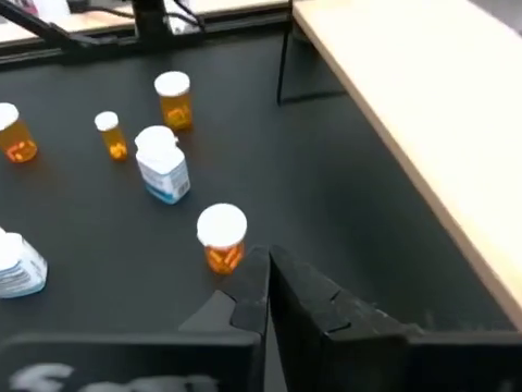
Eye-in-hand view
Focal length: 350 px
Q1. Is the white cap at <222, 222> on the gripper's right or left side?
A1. left

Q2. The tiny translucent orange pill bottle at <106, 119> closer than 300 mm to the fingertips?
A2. nope

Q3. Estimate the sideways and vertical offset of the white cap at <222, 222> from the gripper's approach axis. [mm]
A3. 20 mm to the left and 79 mm down

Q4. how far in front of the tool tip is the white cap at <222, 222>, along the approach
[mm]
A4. 197 mm

